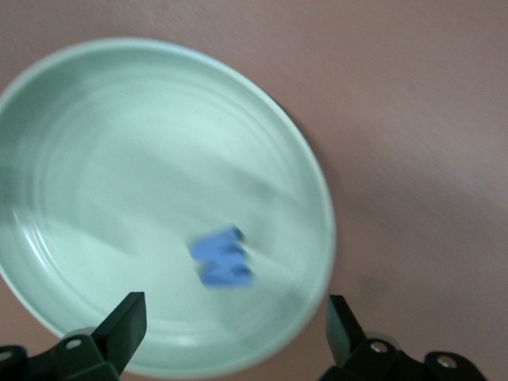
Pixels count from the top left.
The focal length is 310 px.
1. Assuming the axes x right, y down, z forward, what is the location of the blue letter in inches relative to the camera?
(-0.8, 1.5, 7.4)
